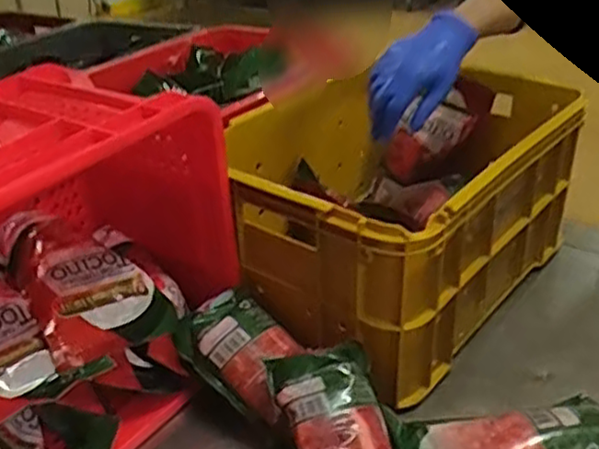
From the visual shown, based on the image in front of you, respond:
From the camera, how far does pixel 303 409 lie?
0.687 metres

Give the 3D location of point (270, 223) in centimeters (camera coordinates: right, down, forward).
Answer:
(-4.3, -0.2, 104.3)

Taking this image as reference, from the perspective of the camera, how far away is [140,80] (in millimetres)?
1274

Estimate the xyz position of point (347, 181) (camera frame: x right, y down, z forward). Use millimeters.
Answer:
(83, -74, 1219)

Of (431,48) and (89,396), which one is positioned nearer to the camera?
(89,396)

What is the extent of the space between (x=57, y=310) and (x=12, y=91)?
12.19 inches

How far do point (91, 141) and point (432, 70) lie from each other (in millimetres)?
431

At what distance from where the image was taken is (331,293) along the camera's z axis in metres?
0.785

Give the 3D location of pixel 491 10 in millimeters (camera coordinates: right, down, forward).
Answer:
(263, -293, 969)

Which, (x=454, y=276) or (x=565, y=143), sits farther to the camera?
(x=565, y=143)

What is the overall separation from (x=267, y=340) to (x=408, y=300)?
0.168m

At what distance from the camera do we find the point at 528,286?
3.320 ft

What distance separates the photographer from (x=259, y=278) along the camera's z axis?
2.812 feet

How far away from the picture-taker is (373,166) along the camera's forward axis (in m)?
1.248

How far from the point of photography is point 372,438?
668mm

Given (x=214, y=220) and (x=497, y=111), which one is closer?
(x=214, y=220)

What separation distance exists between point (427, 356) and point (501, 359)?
0.136 m

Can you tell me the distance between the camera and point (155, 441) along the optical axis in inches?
31.15

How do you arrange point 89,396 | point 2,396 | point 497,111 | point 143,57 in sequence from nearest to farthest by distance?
point 2,396, point 89,396, point 497,111, point 143,57

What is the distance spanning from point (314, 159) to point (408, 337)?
0.433 meters

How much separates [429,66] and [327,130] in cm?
26.9

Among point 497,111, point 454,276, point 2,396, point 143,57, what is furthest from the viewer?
point 143,57

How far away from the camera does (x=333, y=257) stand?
76.3 cm
